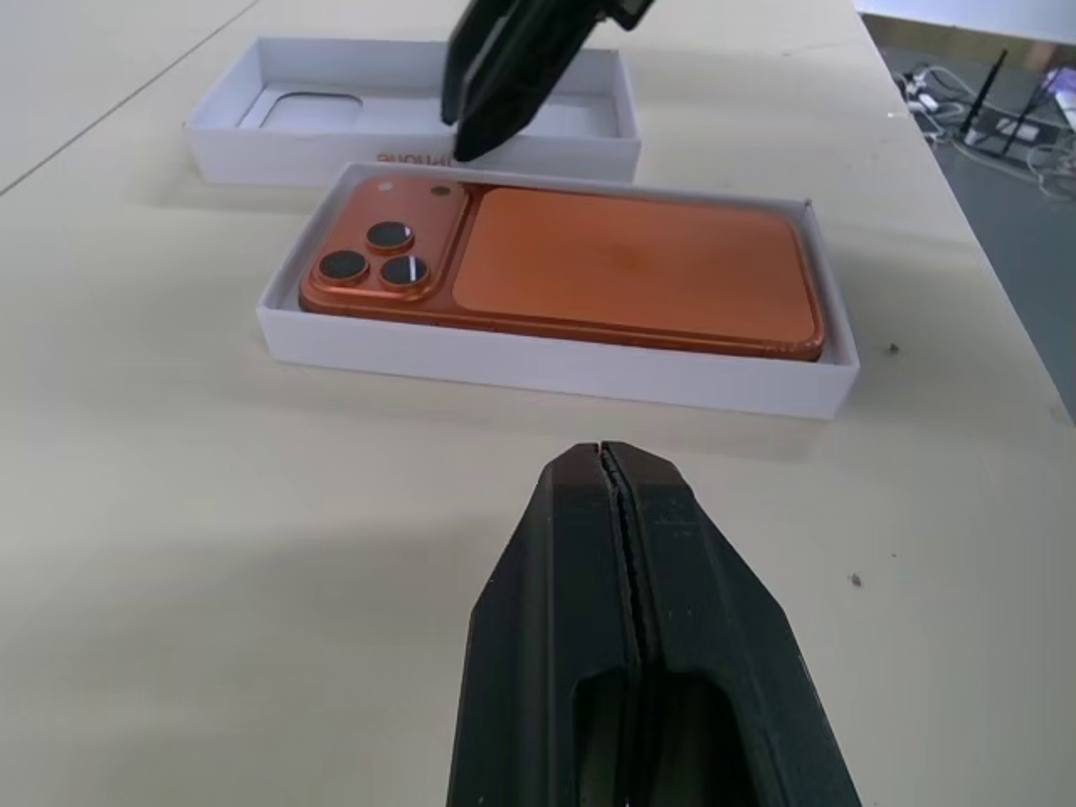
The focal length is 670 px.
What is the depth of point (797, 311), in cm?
19.1
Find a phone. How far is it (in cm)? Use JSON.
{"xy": [562, 264], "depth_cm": 19.8}
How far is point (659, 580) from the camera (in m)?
0.064
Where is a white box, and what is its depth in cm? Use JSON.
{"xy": [345, 343], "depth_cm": 18.8}
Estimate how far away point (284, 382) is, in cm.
19.3
